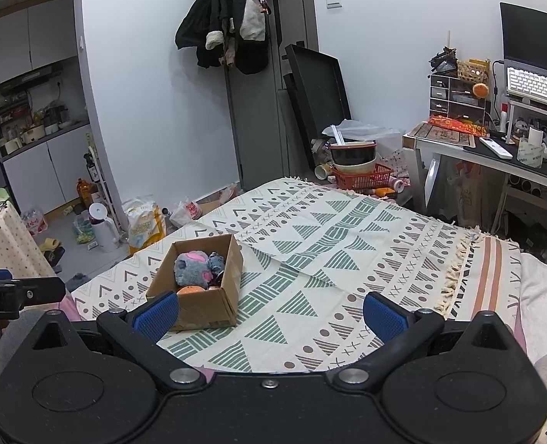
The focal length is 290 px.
Q1. Would you say pixel (62,241) lies more than 300 cm from where the camera is? Format: JSON
A1. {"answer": false}

Q2. Depth to pixel (363,221), please. Answer in cm. Format: JSON
A2. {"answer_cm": 76.9}

Q3. Please identify which of pixel (318,287) and pixel (311,10) is nearest the camera. Format: JSON
A3. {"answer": "pixel (318,287)"}

Q4. Which of pixel (171,146) and pixel (149,356) is at the greater distance from the camera? Format: JSON
A4. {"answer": "pixel (171,146)"}

Q5. Now find how far pixel (187,242) is from pixel (62,241). Answer in cm. Format: JSON
A5. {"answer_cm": 180.1}

Q6. What's the as-the-crow-flies distance from pixel (311,10) to pixel (318,287)? Answer in cm. Format: JSON
A6. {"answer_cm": 132.2}

